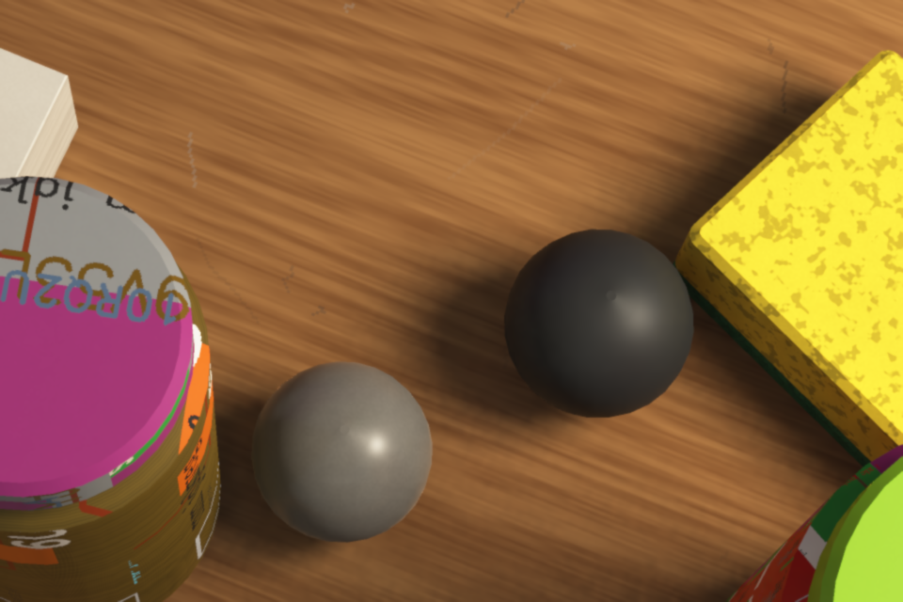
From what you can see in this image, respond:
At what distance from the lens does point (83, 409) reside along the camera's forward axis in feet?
1.401

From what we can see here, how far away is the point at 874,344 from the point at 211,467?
15.3 centimetres

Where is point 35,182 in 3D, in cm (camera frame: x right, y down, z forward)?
(-7.5, -2.1, 43.9)

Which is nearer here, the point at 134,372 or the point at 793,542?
the point at 134,372

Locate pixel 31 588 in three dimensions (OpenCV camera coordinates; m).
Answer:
(-0.085, 0.058, 0.493)

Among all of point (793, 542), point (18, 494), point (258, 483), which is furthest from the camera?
point (258, 483)

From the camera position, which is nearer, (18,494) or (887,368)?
(18,494)

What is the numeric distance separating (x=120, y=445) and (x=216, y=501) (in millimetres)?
116

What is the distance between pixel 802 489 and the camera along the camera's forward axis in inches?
22.44

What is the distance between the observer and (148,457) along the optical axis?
43.8cm

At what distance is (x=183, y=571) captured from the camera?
53.7cm

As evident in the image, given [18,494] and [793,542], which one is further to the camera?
[793,542]

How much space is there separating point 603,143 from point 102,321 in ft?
0.631

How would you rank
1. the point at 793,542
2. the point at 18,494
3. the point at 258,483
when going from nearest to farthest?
the point at 18,494 < the point at 793,542 < the point at 258,483

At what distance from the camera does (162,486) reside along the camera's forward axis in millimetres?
452

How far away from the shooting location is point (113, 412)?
427 millimetres

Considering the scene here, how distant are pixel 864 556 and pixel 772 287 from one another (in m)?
0.136

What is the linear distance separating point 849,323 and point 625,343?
54 mm

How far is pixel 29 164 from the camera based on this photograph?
1.808ft

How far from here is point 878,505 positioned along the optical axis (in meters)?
0.426

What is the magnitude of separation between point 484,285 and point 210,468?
4.11 inches

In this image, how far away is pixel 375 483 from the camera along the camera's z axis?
527 mm

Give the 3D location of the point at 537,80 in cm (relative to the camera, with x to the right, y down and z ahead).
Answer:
(2.1, -5.4, 59.5)
